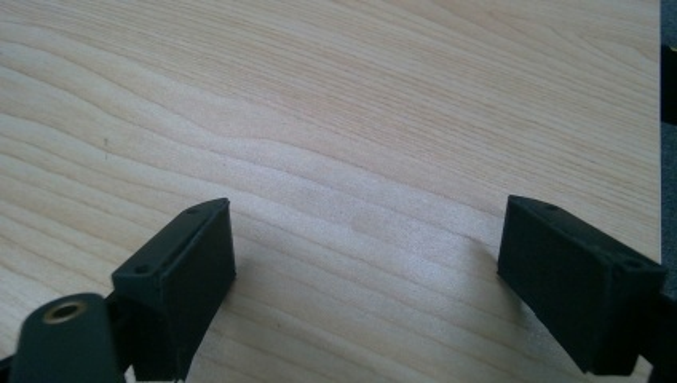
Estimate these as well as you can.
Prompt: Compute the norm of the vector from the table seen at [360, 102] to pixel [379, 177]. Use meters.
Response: It's about 0.034 m.

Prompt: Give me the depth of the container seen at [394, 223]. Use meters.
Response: I'd need a view that shows the container, and this one doesn't.

